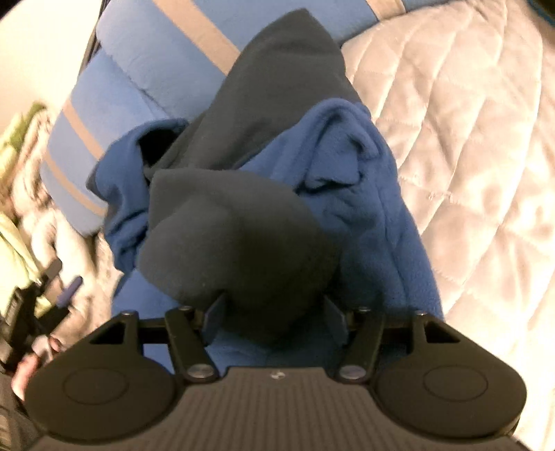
- nearest to cam (the point at (398,327)|the point at (373,56)): point at (398,327)
- nearer item, the point at (187,24) vs the point at (289,296): point at (289,296)
- dist the point at (315,244) to the point at (289,296) (cm): 3
- camera range to the point at (315,244) (cm): 13
- the point at (208,226) vs the point at (274,42) nearer: point at (208,226)
- spatial distance the point at (187,24) to the point at (373,56) (cm): 24
